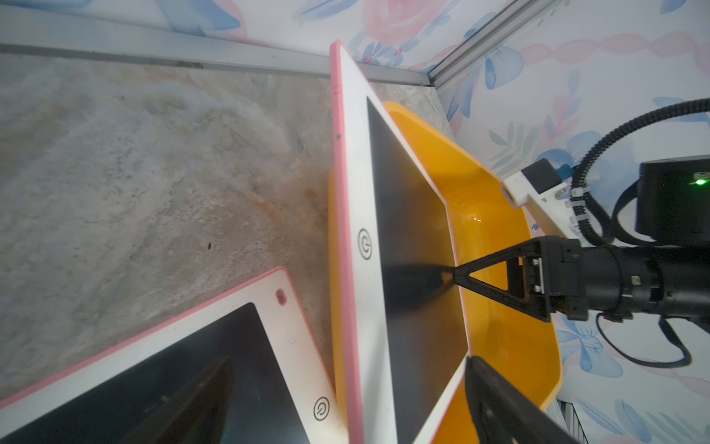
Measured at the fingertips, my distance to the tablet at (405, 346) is 1.4 in.
